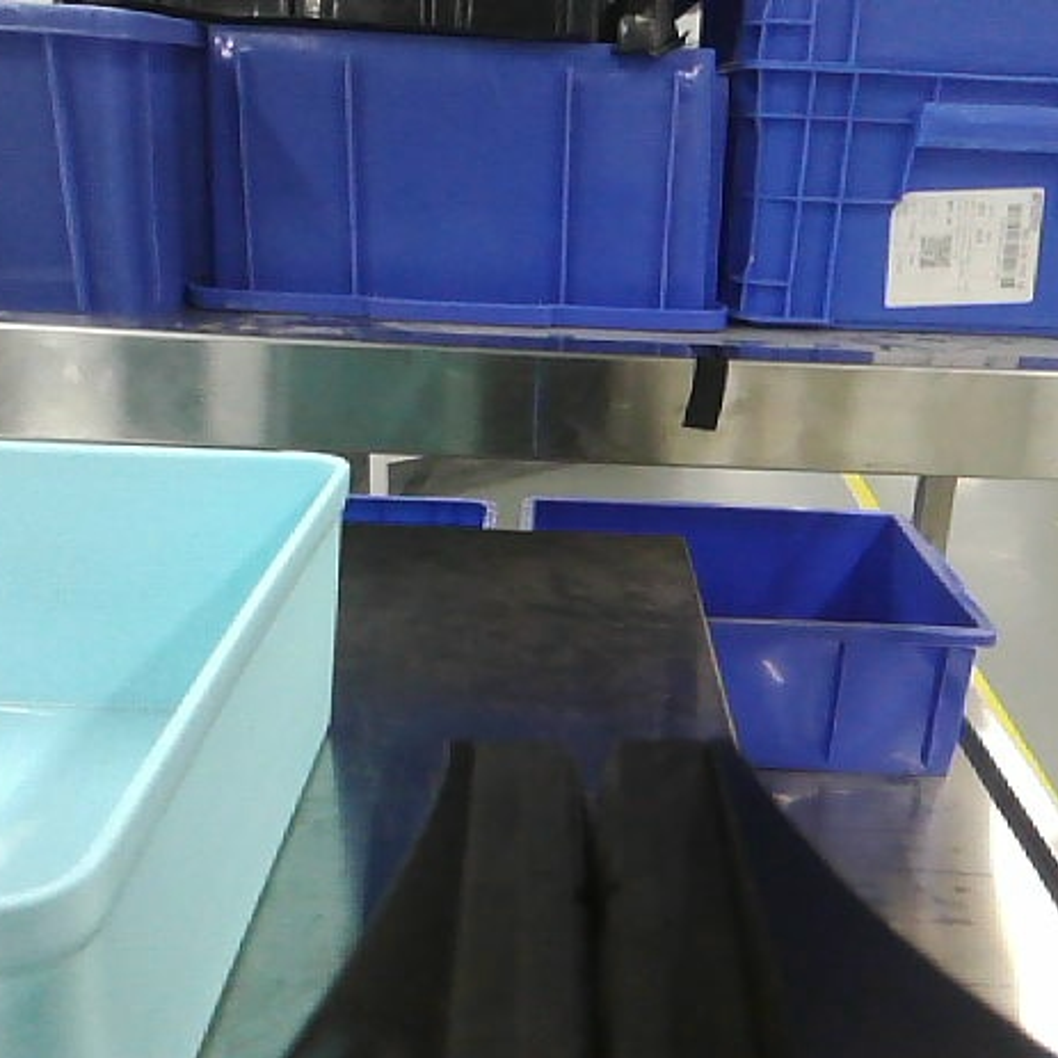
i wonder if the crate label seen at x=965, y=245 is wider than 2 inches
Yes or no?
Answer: Yes
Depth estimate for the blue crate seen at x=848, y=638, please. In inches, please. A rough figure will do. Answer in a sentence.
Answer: I'd say 45 inches.
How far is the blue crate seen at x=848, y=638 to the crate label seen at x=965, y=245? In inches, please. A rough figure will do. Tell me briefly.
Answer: Roughly 19 inches in a straight line.
